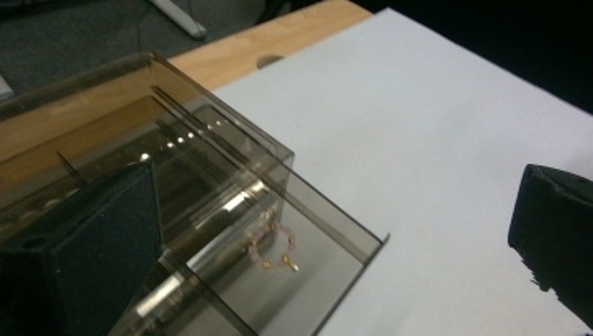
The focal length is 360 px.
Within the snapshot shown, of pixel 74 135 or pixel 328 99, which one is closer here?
pixel 74 135

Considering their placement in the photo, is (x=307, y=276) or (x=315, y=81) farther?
(x=315, y=81)

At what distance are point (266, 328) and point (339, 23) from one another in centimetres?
48.2

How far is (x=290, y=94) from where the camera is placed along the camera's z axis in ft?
1.309

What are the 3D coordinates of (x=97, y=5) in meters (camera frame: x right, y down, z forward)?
(-0.958, -0.782, 1.702)

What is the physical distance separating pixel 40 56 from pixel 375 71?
1505mm

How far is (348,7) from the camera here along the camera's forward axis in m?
0.611

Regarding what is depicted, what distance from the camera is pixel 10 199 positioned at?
0.754 ft

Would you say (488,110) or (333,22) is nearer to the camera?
(488,110)

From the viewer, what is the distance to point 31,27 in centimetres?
152.1

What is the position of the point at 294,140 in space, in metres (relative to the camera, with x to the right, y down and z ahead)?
(-0.002, -0.028, 0.355)

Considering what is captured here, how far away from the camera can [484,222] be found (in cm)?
32.5

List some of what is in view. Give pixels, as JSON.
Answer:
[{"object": "small beaded ring", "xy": [277, 249]}]

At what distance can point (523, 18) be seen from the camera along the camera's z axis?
0.798m

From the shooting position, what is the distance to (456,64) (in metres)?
0.500

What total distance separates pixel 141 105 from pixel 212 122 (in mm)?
75

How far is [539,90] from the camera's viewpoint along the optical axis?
1.605ft

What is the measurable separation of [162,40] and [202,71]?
1352 mm
